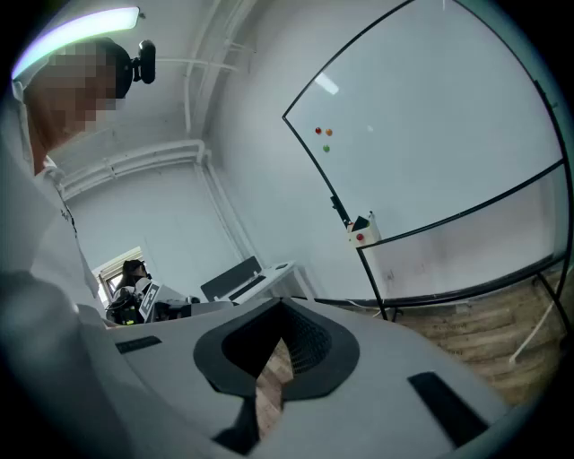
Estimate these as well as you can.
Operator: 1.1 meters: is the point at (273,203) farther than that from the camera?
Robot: yes
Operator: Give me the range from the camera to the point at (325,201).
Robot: 1.12 meters
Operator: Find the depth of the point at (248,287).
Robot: 1.37 meters
